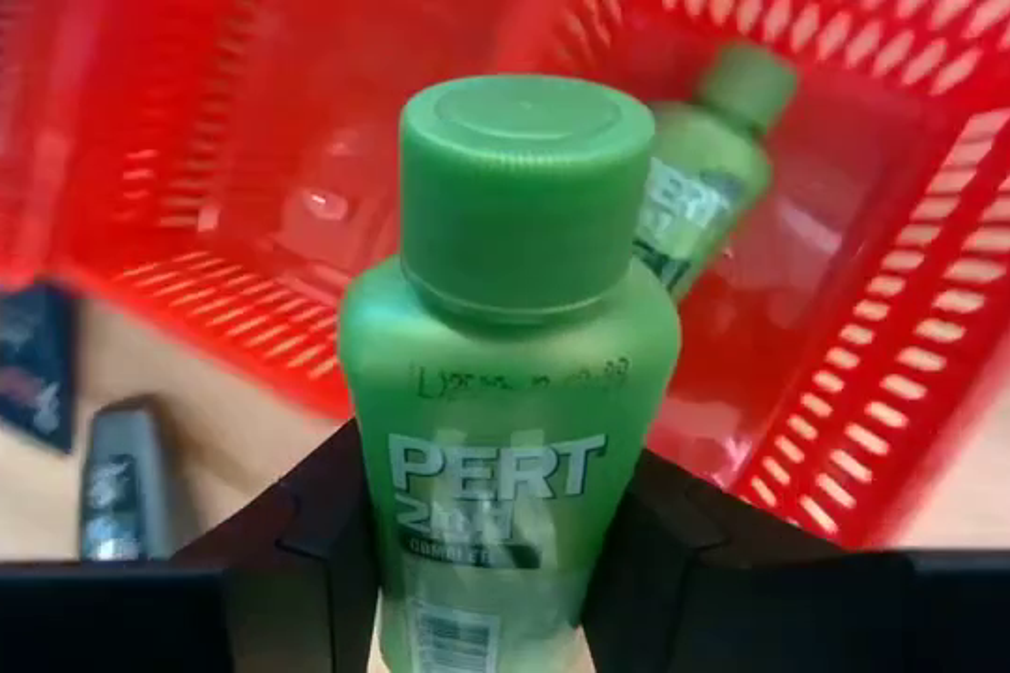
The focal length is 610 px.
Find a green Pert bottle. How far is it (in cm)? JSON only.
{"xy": [515, 356], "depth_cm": 5.8}
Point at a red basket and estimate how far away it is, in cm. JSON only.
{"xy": [872, 393], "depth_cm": 14.3}
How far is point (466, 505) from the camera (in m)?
0.07
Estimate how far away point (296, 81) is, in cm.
20.9
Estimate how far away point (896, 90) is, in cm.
15.7
